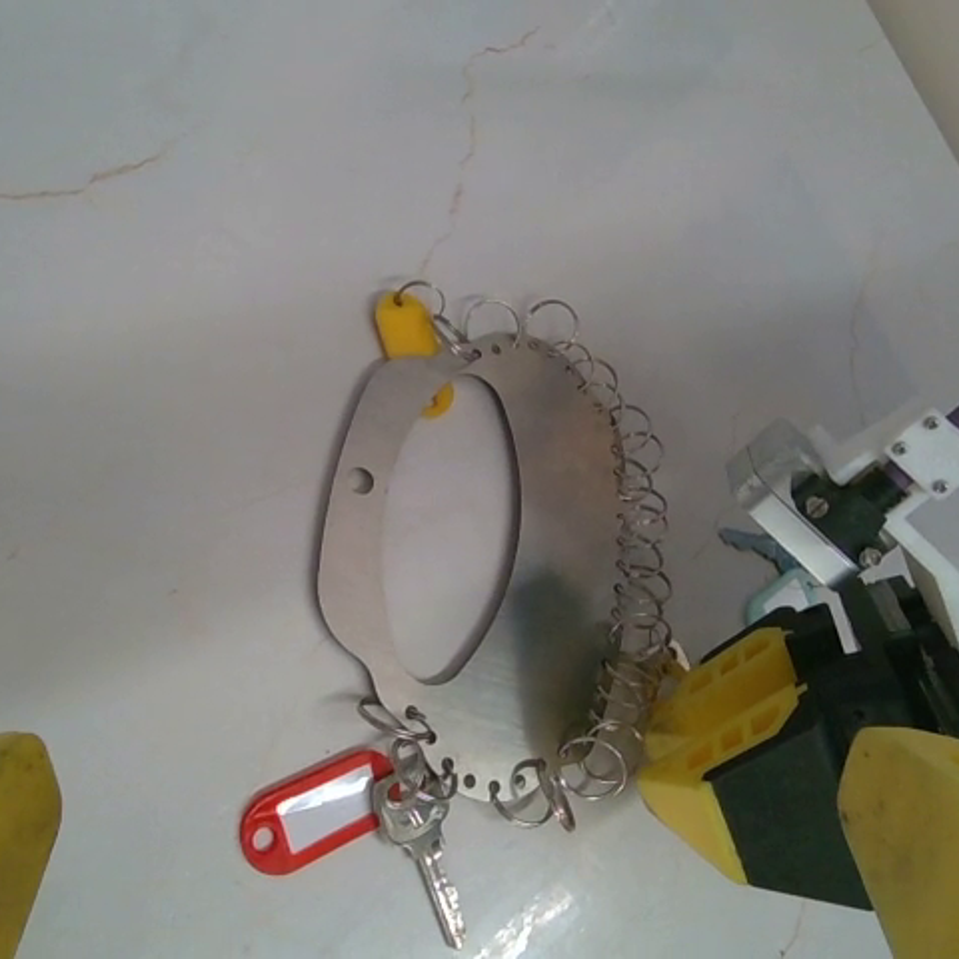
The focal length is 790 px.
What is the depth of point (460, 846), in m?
0.238
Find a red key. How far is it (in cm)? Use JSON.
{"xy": [318, 824], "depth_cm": 22.0}
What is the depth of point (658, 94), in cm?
43.1
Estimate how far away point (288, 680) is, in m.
0.229
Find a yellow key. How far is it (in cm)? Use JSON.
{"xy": [404, 326], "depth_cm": 28.6}
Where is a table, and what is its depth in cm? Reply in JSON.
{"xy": [96, 400], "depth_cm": 22.9}
